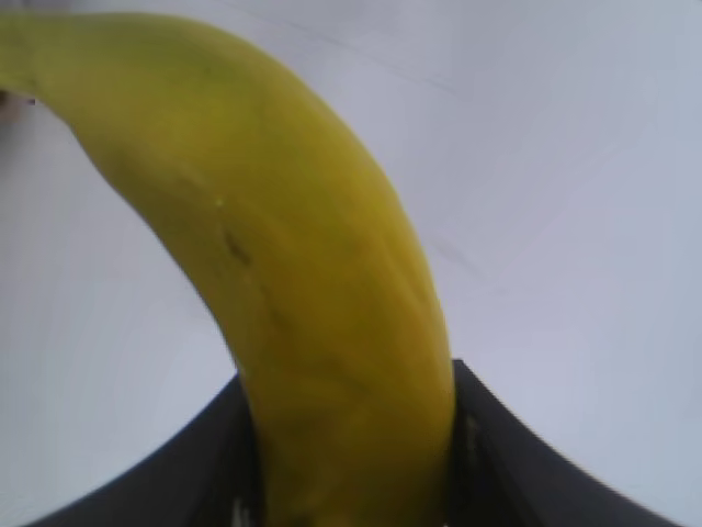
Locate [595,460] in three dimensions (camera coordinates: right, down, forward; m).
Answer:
(0.129, 0.112, 0.304)

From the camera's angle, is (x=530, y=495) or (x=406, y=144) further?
(x=406, y=144)

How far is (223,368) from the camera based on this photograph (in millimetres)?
284

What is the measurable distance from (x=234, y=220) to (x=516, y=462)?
0.172 feet

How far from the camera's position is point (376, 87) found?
27.5cm

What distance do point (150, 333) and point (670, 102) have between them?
0.285 m

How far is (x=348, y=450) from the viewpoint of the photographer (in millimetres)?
84

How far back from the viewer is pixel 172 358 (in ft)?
0.926

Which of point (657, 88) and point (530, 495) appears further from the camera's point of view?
point (657, 88)

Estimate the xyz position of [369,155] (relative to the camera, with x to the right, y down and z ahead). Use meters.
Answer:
(0.007, -0.047, 0.277)

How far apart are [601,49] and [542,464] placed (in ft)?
0.850

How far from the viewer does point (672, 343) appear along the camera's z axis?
30.0 centimetres

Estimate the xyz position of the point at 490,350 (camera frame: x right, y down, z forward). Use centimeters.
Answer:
(7.1, 5.2, 29.3)

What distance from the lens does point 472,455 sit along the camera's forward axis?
0.295ft

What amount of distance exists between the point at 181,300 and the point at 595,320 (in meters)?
0.212

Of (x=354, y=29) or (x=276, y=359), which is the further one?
(x=354, y=29)

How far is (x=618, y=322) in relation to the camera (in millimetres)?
297

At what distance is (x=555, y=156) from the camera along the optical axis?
28.5cm

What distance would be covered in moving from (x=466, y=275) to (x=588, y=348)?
7.6cm

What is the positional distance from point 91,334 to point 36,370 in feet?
0.105

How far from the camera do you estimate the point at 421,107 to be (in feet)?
0.911
